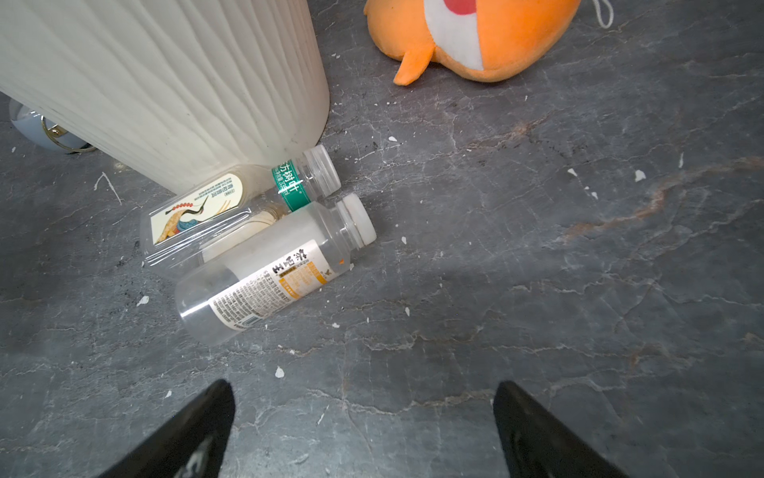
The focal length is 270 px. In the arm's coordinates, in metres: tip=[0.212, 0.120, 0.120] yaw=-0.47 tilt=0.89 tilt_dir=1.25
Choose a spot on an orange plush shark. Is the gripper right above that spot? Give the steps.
Orange plush shark: at (484, 37)
Where the gripper would land: (391, 377)
Error right in the picture ≈ 0.092 m
Error up in the picture ≈ 0.230 m
Picture right, in the arm's axes = (cos(yaw), sin(yaw)) = (cos(-0.47), sin(-0.47)) = (0.892, -0.453)
Picture up, in the arm's axes = (-sin(yaw), cos(yaw)) = (0.453, 0.892)
Move = error right × picture right + error up × picture up = 0.092 × (0.892, -0.453) + 0.230 × (0.453, 0.892) = (0.186, 0.163) m
Target = tip + move = (0.212, 0.120) + (0.186, 0.163) = (0.398, 0.283) m
Length of the move = √(0.186² + 0.163²) = 0.247 m
Lined up (within 0.02 m)? 0.247 ≥ 0.02, so no
